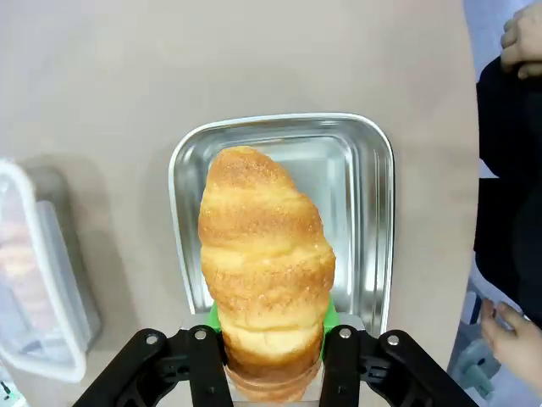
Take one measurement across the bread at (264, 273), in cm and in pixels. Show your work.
True size ≈ 4.6 cm
Endpoints: (205, 278), (334, 268)
Size in pixels = √((334 − 205)² + (278 − 268)²) = 129 px
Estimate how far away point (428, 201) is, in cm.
22.6
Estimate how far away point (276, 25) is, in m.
0.196
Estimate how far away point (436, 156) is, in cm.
21.7
